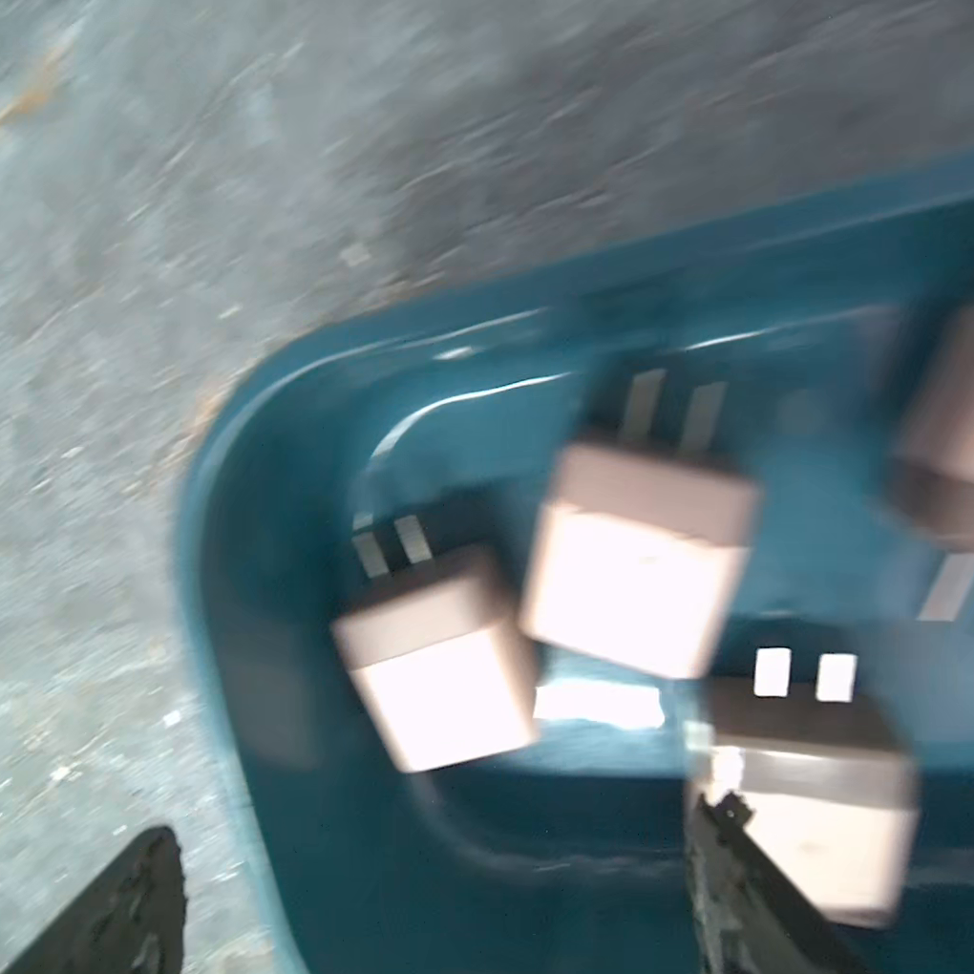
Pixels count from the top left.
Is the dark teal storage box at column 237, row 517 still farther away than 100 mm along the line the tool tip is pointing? no
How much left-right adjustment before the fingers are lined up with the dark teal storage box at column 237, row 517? Looks like 1.7 in left.
